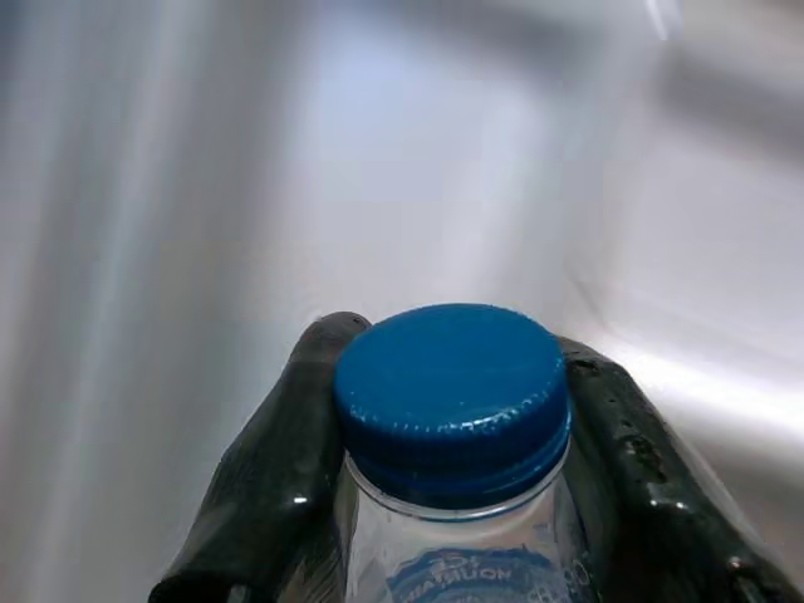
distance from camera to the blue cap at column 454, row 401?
About 6.2 cm from the camera.

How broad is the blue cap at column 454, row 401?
Something like 2.9 cm.

